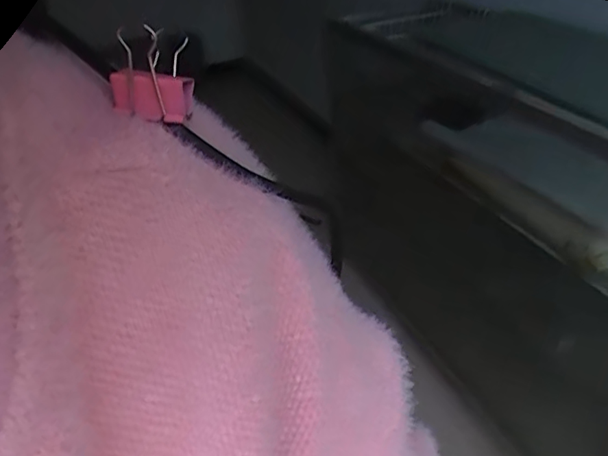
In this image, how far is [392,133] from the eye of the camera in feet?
4.195

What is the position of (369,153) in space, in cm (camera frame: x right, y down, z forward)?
(16.3, -18.5, 132.5)

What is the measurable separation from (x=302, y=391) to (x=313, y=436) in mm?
17

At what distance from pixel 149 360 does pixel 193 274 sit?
29 mm

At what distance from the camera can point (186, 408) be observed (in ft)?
0.537

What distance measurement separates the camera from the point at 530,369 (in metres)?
1.225

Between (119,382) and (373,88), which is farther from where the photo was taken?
(373,88)

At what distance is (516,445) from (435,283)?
1.423ft

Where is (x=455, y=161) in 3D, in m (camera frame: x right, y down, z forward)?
(0.314, -0.138, 1.112)

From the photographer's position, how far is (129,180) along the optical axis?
16.3 cm

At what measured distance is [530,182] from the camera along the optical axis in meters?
0.965

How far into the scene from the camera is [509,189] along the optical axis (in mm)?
1016

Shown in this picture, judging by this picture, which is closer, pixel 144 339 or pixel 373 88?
pixel 144 339

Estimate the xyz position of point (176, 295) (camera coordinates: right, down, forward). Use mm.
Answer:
(-40, 21, 165)

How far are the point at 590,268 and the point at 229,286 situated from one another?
86.9 cm

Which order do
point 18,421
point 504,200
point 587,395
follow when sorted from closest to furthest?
point 18,421
point 504,200
point 587,395

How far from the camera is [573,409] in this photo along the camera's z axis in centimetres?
114.7

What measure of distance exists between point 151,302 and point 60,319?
0.099 ft

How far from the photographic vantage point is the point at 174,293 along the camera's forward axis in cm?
16.5

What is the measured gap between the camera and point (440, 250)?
130.2 cm

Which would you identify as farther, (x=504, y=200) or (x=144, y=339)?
(x=504, y=200)

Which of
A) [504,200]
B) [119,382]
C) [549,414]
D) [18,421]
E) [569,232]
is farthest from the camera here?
[549,414]

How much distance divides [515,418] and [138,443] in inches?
52.77
